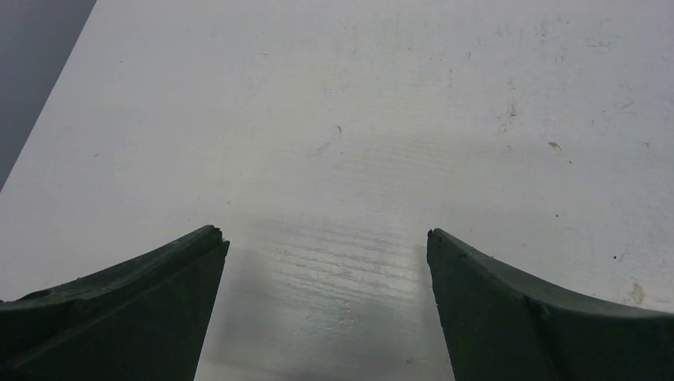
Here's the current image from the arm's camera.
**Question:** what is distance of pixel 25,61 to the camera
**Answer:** 24.5 centimetres.

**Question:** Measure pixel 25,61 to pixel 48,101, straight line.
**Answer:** Best guess: 4.6 centimetres.

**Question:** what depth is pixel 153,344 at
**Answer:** It's about 9.4 centimetres away.

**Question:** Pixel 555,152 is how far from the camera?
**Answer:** Around 18.3 centimetres.

